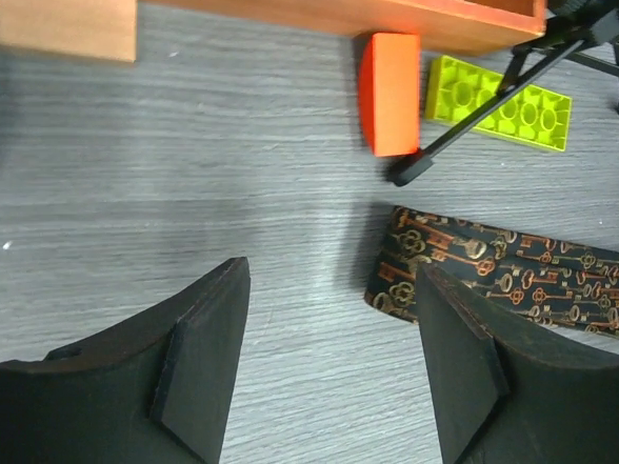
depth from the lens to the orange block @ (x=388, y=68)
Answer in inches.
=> 8.1 inches
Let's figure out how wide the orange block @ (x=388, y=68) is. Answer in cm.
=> 2.8 centimeters
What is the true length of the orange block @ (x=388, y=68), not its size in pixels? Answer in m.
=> 0.054 meters
